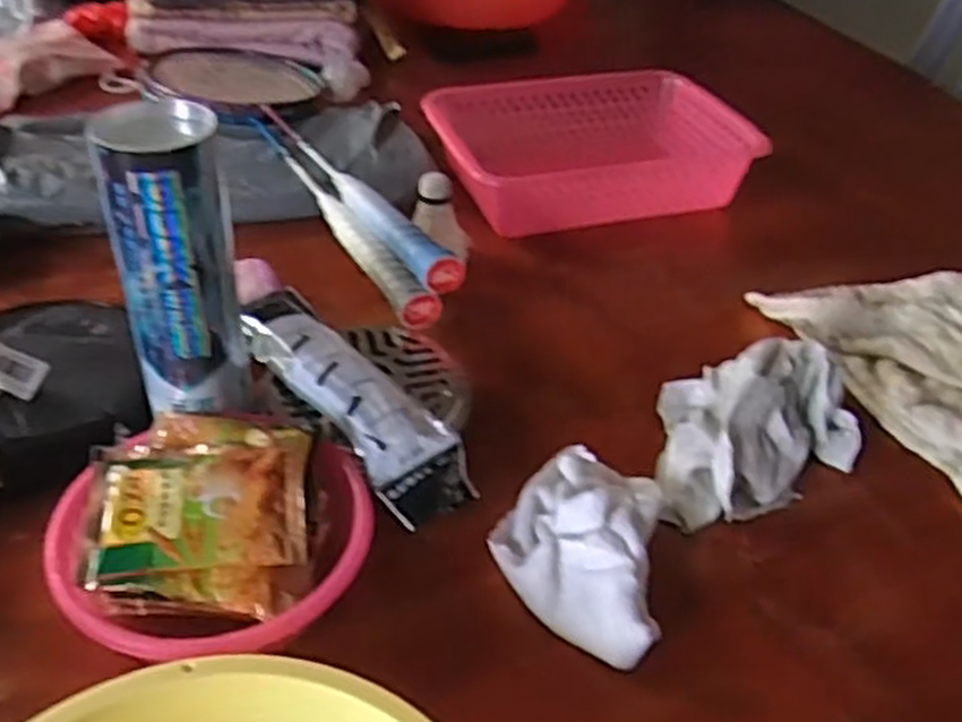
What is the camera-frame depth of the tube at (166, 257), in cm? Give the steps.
Edges: (146, 100), (193, 411)
Physical size parallel to the image plane ≈ 18.8 cm
Size in the image = √((193 - 146)² + (411 - 100)²) = 315 px
Focal length ≈ 890 px
Depth = focal length × physical size / size in the image = 890 × 18.8 / 315 = 53.1 cm
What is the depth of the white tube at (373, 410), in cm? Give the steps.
Edges: (267, 293), (454, 507)
Physical size parallel to the image plane ≈ 18.7 cm
Size in the image = √((454 - 267)² + (507 - 293)²) = 284 px
Depth = focal length × physical size / size in the image = 890 × 18.7 / 284 = 58.6 cm
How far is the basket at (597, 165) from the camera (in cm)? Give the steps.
Edges: (450, 165), (766, 135)
Physical size parallel to the image plane ≈ 32.5 cm
Size in the image = √((766 - 450)² + (165 - 135)²) = 317 px
Depth = focal length × physical size / size in the image = 890 × 32.5 / 317 = 91.2 cm
